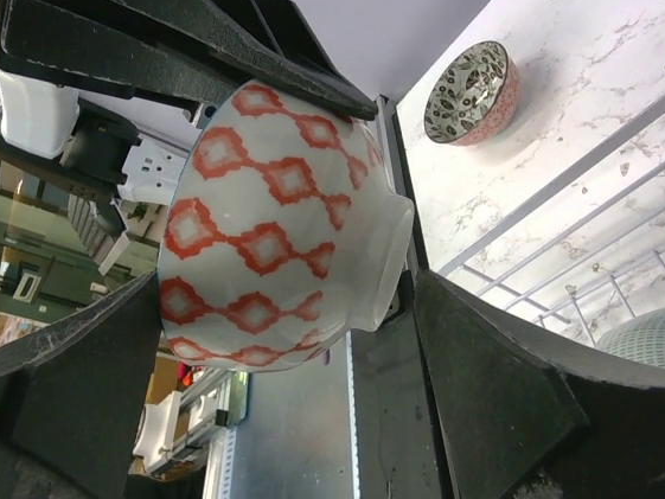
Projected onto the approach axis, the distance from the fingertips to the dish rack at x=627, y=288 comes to 91mm.
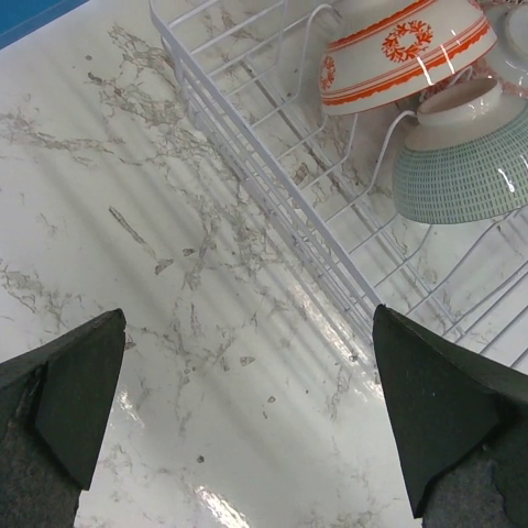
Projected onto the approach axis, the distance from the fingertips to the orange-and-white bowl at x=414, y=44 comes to 165mm.
